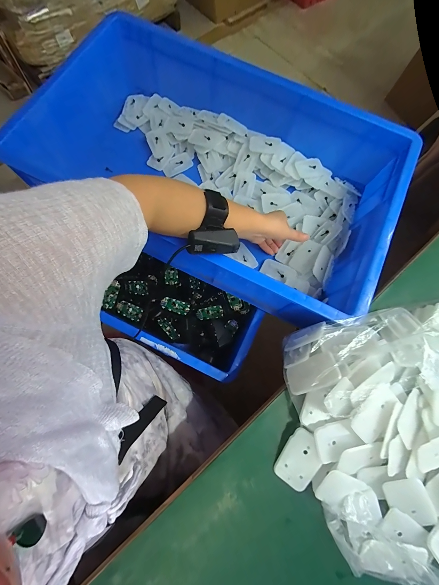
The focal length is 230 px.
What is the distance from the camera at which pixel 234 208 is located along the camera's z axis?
364 millimetres

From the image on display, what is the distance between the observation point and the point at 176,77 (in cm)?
52.7

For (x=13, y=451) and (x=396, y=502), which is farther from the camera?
(x=396, y=502)

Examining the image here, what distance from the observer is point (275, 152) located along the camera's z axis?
0.519 metres

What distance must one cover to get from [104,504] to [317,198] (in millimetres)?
616

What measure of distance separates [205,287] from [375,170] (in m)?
0.430

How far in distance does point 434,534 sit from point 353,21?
2223 millimetres

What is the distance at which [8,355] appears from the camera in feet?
0.418

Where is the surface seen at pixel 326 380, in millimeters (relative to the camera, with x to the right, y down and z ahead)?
(134, 111, 295)

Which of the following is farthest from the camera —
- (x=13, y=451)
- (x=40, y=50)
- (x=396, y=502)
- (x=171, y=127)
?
(x=40, y=50)

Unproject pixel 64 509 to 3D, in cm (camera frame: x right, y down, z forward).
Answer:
(-12.6, 17.6, 17.9)

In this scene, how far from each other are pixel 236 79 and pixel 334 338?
535mm

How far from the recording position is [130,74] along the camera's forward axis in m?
0.498

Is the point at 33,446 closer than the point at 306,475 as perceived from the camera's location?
Yes

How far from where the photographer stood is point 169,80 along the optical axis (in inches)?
20.93

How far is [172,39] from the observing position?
46.8 centimetres

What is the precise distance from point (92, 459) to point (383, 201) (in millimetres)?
549

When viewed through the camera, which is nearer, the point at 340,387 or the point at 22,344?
the point at 22,344

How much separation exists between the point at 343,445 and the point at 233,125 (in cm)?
61.7

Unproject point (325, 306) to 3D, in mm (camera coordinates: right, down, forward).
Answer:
(155, 21, 346)

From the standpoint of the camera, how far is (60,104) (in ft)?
1.405

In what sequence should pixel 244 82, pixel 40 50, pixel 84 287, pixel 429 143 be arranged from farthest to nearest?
pixel 40 50
pixel 429 143
pixel 244 82
pixel 84 287

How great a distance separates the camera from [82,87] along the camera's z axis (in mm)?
442
